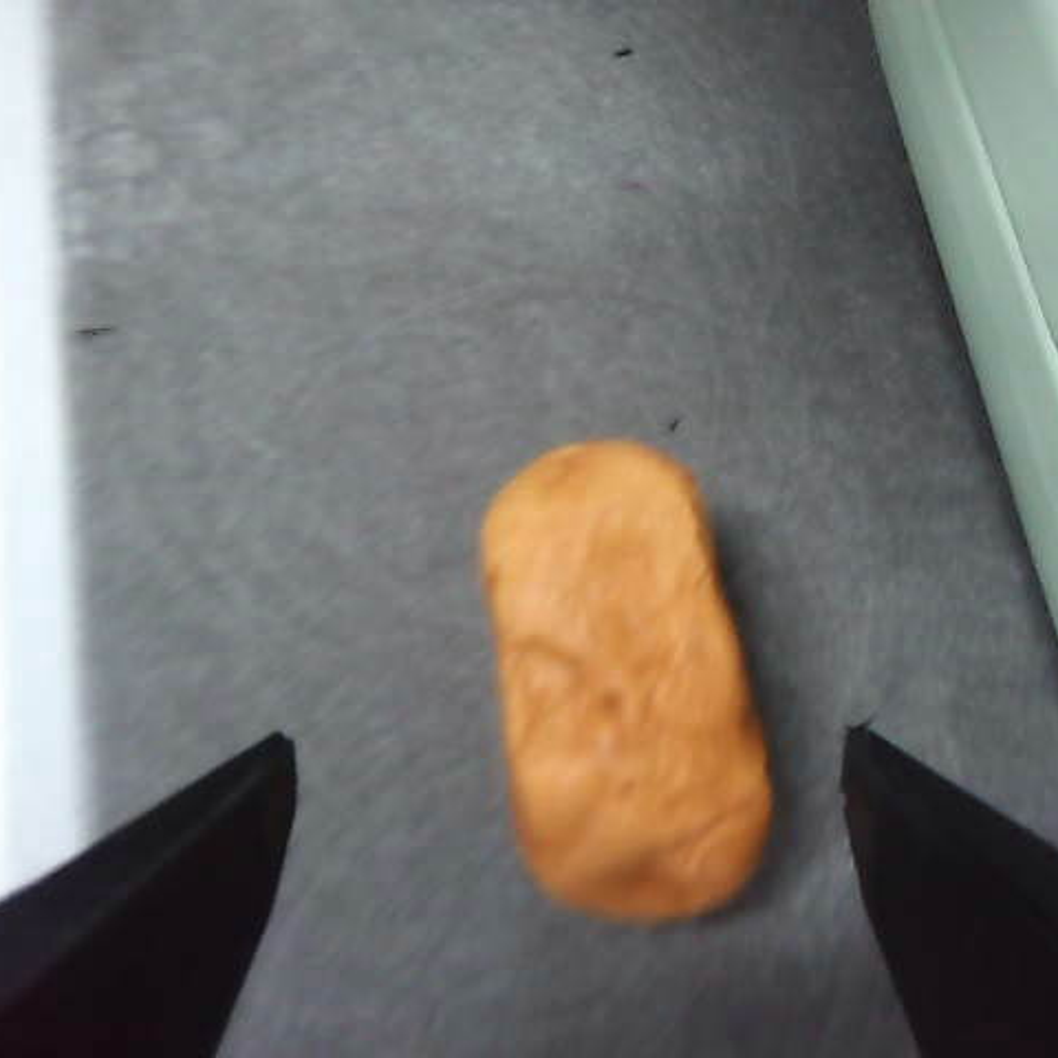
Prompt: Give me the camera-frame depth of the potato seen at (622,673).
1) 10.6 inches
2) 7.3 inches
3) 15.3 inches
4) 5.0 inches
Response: 2) 7.3 inches

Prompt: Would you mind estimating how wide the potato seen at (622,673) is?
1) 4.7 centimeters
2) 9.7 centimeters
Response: 1) 4.7 centimeters

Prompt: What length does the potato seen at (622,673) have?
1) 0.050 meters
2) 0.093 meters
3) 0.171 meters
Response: 2) 0.093 meters

